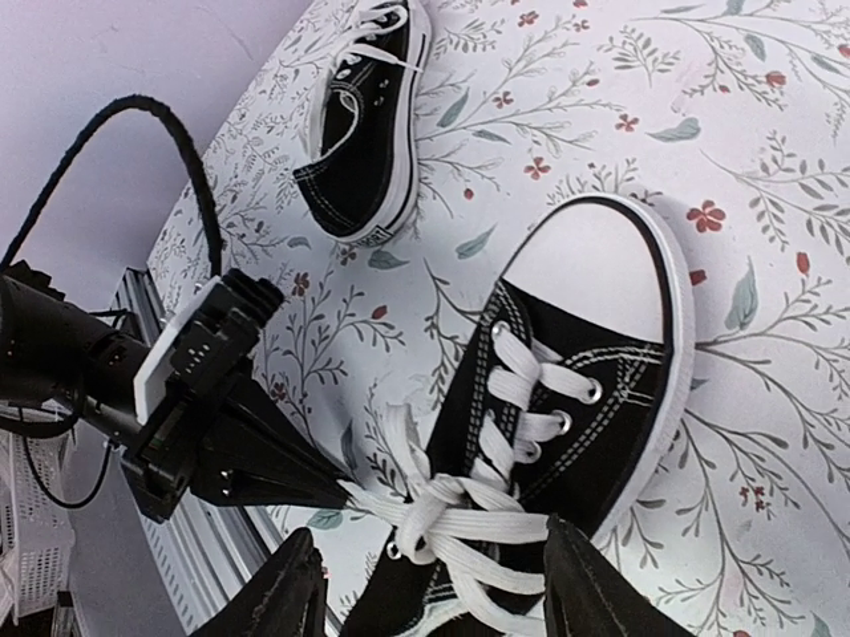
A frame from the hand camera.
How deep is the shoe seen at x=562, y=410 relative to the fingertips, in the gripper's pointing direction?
Approx. 6.4 cm.
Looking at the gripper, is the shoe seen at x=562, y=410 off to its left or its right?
Pretty sure it's right.
